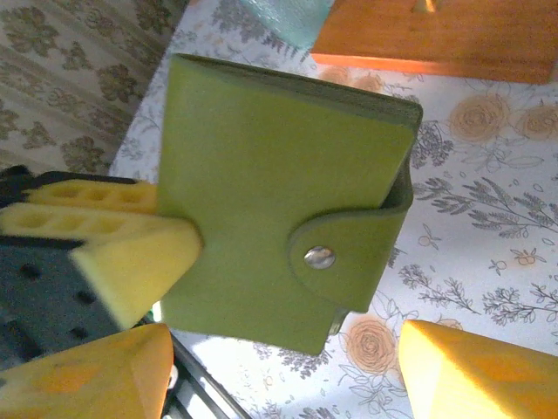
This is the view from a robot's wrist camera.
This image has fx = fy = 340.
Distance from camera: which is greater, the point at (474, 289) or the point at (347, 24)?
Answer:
The point at (347, 24).
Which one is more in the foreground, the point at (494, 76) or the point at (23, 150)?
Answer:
The point at (494, 76).
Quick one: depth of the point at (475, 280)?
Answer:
234 mm.
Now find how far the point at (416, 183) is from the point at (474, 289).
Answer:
90 mm.
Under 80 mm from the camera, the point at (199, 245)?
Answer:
No.
